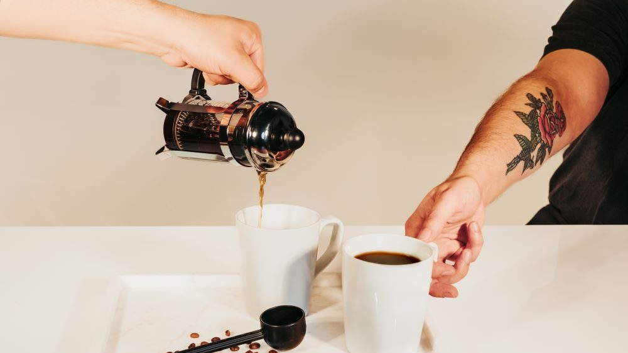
The depth at point (x=136, y=240) is 1112 millimeters.
Measured from the camera, the white mug at pixel (x=385, y=294) is 820 millimeters away.
From the lens, the black coffee scoop at pixel (x=270, y=330) is about 832 millimeters away.
